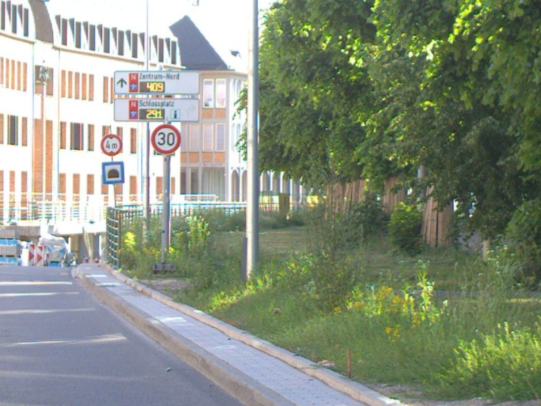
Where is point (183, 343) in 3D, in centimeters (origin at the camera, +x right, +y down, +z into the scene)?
(-91, 146, 2388)

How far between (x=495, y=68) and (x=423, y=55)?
266 inches

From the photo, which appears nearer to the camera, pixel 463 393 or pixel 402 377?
pixel 463 393

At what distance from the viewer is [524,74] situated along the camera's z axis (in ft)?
123

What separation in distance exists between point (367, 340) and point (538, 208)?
2626 cm

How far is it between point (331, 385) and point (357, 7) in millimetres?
34827

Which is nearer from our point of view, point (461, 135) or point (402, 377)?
point (402, 377)

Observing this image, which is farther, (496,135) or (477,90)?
(496,135)

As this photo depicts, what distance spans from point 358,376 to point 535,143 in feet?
91.2

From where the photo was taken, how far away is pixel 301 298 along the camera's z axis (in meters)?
24.9

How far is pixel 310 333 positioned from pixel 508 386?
6.18m

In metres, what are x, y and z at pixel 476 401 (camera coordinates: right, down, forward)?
(1.33, 1.28, 14.83)

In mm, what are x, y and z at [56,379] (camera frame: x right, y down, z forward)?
(-1834, 1500, 19371)

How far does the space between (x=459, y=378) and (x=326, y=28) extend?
126 feet

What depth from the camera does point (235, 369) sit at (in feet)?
62.2

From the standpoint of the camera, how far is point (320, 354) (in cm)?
1924

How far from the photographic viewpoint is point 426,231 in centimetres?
5284

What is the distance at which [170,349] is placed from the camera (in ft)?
75.7

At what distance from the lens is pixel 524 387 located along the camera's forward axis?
1471 cm

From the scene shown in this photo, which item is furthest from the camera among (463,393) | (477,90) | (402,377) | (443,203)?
(443,203)

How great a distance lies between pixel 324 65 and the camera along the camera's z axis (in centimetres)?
5876

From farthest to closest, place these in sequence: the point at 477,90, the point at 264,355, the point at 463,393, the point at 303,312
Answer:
the point at 477,90
the point at 303,312
the point at 264,355
the point at 463,393

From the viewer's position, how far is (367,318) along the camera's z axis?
20687 millimetres
